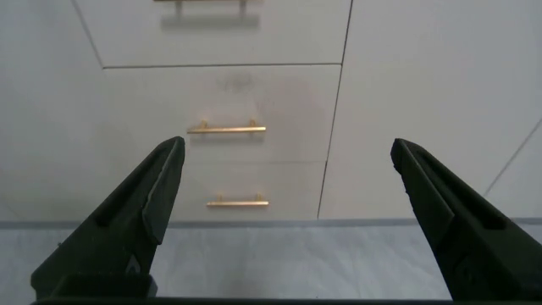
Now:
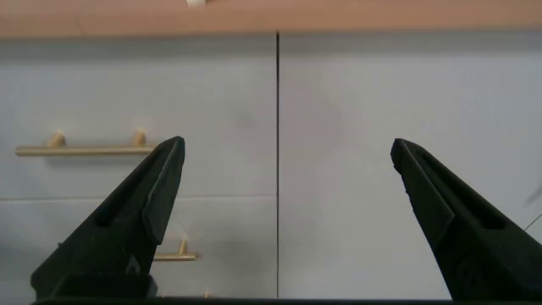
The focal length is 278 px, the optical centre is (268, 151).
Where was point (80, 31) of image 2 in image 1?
out of view
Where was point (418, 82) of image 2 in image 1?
out of view
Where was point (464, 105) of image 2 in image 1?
out of view
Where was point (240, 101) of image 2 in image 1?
out of view
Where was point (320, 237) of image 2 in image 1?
[369, 121]
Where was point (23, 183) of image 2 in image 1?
[147, 38]
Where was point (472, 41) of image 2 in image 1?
out of view
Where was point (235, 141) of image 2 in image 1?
out of view
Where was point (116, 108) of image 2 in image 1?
out of view
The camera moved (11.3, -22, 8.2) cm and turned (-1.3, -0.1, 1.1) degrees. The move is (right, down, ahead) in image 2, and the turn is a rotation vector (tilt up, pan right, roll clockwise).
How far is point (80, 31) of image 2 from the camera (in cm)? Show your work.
In image 1: out of view, so can't triangulate
Estimated depth ≈ 20.6 cm
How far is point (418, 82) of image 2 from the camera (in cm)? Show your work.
In image 1: out of view, so can't triangulate
Estimated depth ≈ 25.8 cm
